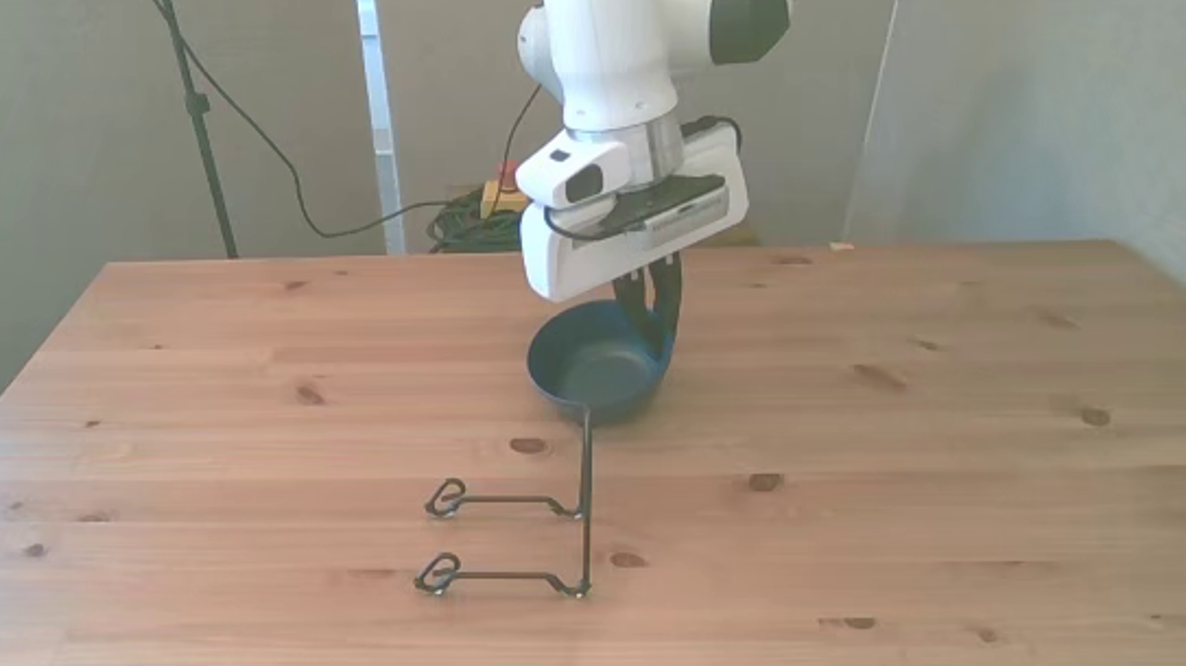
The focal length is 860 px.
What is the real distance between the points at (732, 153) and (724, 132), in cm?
2.1
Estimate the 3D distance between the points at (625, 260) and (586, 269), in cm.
3.6
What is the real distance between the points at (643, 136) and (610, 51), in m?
0.066
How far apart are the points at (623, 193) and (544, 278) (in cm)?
8.9
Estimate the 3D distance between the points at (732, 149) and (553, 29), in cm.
18.5
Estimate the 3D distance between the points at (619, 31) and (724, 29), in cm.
10.5
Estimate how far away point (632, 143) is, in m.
0.620
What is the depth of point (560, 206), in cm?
62.5
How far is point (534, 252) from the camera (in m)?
0.656
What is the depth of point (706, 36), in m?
0.647
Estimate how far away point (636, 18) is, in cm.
58.4
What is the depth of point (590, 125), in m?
0.623
